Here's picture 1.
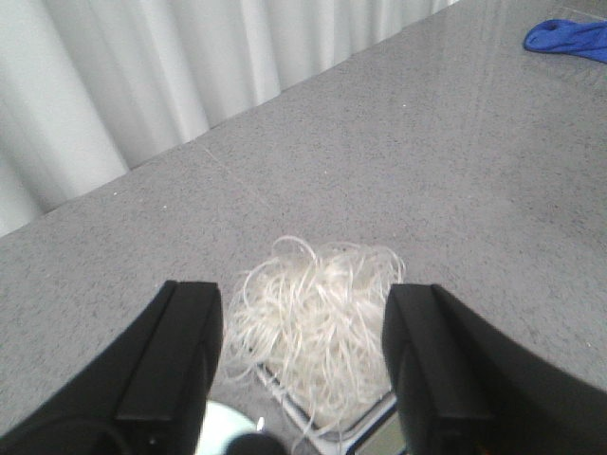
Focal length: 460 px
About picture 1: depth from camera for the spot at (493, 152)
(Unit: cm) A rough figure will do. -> The depth is 60 cm.
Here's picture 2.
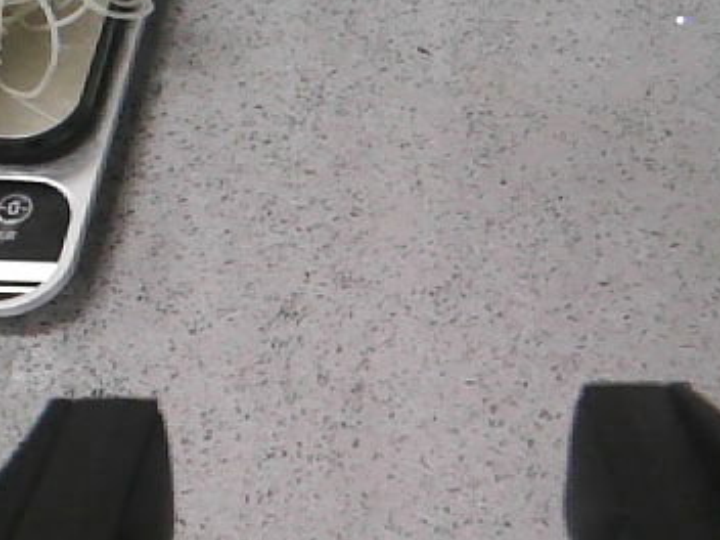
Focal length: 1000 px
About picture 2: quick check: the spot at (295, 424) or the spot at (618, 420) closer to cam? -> It's the spot at (618, 420).
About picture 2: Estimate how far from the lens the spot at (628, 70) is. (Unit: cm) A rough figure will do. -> The depth is 40 cm.
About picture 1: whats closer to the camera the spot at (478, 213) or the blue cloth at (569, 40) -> Looks like the spot at (478, 213).
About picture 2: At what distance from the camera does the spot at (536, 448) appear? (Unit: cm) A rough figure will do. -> Close to 30 cm.
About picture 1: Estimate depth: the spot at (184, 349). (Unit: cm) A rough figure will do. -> 9 cm from the camera.
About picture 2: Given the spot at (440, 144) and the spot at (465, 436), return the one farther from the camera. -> The spot at (440, 144) is farther.
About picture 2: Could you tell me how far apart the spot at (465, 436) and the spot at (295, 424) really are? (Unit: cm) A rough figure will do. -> Just about 5 cm.
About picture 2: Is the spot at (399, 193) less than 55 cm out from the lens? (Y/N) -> Y
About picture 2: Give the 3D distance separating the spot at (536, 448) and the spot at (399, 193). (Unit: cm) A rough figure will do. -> 11 cm or so.
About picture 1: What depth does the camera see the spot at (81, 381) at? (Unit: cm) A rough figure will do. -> Estimated at 8 cm.
